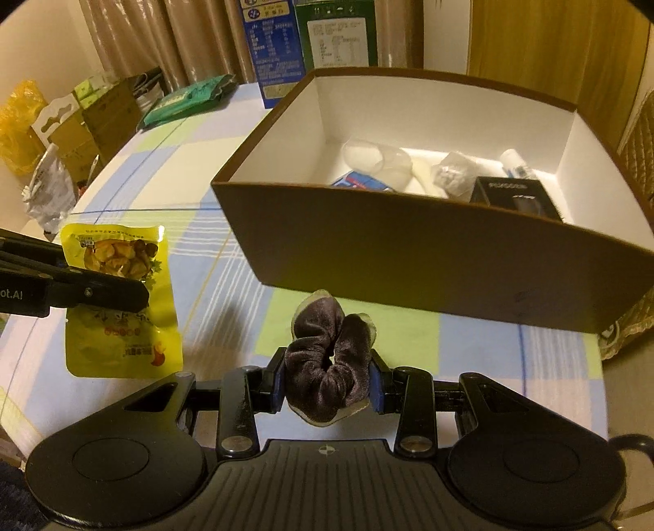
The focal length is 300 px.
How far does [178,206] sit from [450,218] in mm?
356

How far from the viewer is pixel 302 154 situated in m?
0.33

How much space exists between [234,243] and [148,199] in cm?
21.0

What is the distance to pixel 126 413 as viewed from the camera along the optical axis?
5.9cm

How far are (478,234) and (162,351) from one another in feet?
0.65

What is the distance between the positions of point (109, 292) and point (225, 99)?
616 mm

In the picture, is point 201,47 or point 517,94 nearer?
point 517,94

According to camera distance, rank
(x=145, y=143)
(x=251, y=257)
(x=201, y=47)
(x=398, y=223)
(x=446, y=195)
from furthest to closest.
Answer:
(x=201, y=47)
(x=145, y=143)
(x=446, y=195)
(x=251, y=257)
(x=398, y=223)

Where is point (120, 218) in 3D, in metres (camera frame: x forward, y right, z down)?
(0.390, -0.313, -0.100)

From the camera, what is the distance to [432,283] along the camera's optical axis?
208mm

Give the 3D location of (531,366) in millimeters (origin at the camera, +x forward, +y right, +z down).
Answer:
(200, 169, 67)

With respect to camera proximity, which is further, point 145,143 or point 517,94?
point 145,143

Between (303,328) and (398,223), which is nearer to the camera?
(303,328)

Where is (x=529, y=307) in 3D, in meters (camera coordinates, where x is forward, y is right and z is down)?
(0.198, 0.159, 0.019)

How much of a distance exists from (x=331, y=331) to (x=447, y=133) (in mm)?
343

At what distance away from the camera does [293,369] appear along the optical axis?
0.11 m

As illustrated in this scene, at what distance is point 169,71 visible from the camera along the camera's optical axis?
1.17 metres

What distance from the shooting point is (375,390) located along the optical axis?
9.8 centimetres

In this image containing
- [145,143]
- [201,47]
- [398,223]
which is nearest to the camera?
[398,223]

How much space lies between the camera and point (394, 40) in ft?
3.29

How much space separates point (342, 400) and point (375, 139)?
0.37 meters

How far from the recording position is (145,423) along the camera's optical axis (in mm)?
57

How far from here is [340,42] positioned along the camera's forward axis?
1.245 feet
